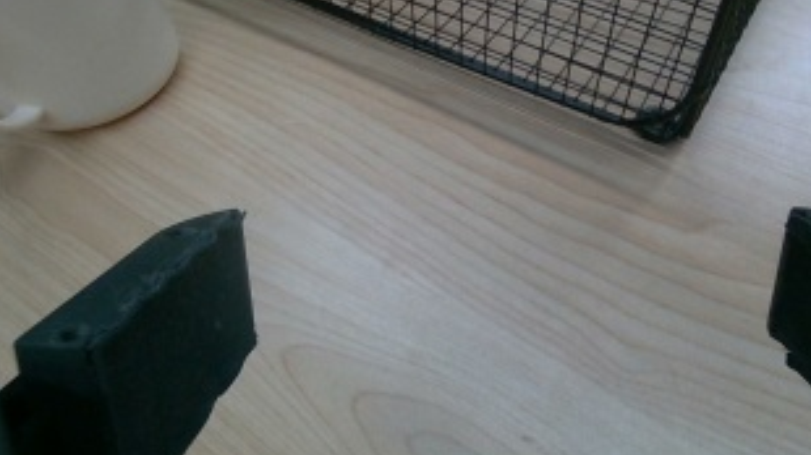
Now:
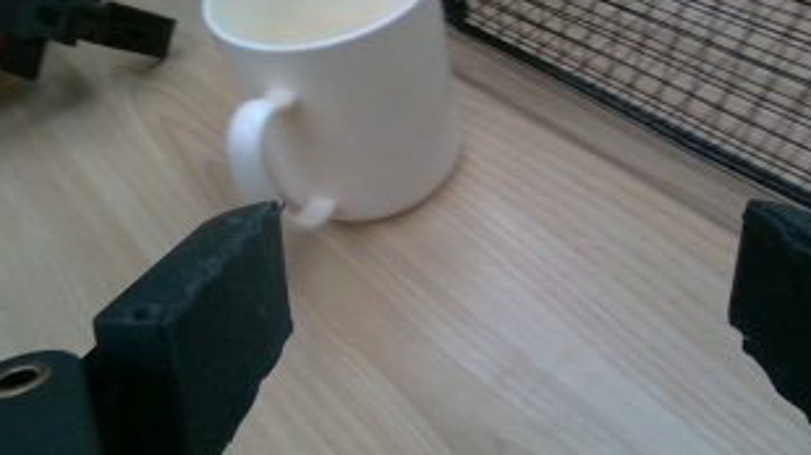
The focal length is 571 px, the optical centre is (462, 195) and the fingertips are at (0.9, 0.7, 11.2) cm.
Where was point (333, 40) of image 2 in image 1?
out of view
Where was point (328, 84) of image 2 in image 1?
out of view
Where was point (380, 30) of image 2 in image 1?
out of view
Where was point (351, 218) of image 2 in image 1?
[68, 127]
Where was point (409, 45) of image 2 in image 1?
out of view
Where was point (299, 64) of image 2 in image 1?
out of view
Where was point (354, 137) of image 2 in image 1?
[34, 37]
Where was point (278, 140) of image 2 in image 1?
out of view
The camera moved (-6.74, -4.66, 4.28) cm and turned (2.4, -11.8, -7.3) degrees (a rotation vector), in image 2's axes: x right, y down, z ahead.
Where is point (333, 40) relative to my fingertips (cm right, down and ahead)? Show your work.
Same point in image 1: out of view, so can't triangulate
Depth by eye: about 17.0 cm
Right of the camera = (x - centre x) * depth / focal length = (333 - 462) * 17.0 / 571 = -3.8 cm
Down from the camera = (y - centre y) * depth / focal length = (40 - 195) * 17.0 / 571 = -4.6 cm
From the fingertips = (right, down, depth) - fingertips = (-3.8, -4.6, 17.0) - (0.9, 0.7, 11.2) = (-4.7, -5.3, 5.8) cm
Would the fingertips close on that exact spot? no
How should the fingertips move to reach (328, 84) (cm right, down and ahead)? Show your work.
Same point in image 1: out of view, so can't triangulate
Depth by eye: about 18.0 cm
Right of the camera = (x - centre x) * depth / focal length = (328 - 462) * 18.0 / 571 = -4.2 cm
Down from the camera = (y - centre y) * depth / focal length = (84 - 195) * 18.0 / 571 = -3.5 cm
From the fingertips = (right, down, depth) - fingertips = (-4.2, -3.5, 18.0) - (0.9, 0.7, 11.2) = (-5.1, -4.2, 6.8) cm
Would the fingertips close on that exact spot? no
